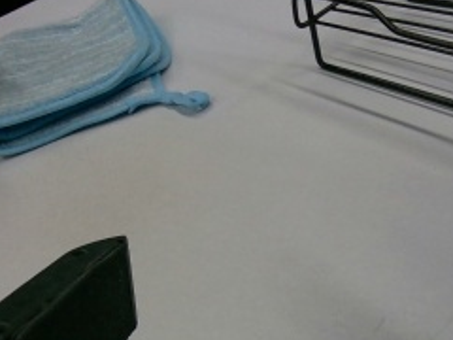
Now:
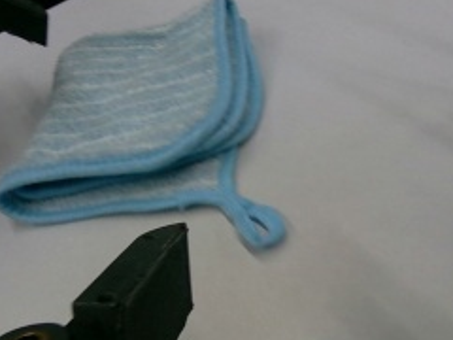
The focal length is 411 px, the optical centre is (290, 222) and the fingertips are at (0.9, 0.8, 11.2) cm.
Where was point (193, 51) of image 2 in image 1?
[108, 23]
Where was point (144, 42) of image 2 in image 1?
[62, 31]
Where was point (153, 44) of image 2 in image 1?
[71, 31]
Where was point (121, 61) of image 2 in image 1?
[46, 44]
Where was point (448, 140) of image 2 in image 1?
[268, 92]
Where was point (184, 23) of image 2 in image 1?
[93, 12]
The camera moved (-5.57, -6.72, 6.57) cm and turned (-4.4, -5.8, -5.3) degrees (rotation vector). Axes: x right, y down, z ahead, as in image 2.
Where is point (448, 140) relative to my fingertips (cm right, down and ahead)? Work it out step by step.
In image 1: (268, 92)
Lens distortion: small
With the camera's turn undone = (268, 92) rotated by (4.4, 5.8, 5.3) degrees = (324, 57)
Parallax in x = 324 - 448 = -124 px
Pixels from centre = 324 - 290 = 34 px
Depth = (focal length * move right - pixels from centre * move ahead) / parallax = (411 * (-5.57) - 34 * 6.57) / (-124) = (-2289.27 - 223.38) / (-124) = -2512.65 / (-124) = 20.3 cm
Right of the camera = (x - centre x) * depth / focal length = (448 - 290) * 20.3 / 411 = 7.8 cm
Down from the camera = (y - centre y) * depth / focal length = (140 - 222) * 20.3 / 411 = -4.1 cm
From the fingertips = (right, down, depth) - fingertips = (7.8, -4.1, 20.3) - (0.9, 0.8, 11.2) = (6.9, -4.9, 9.1) cm
Would the fingertips close on that exact spot? no
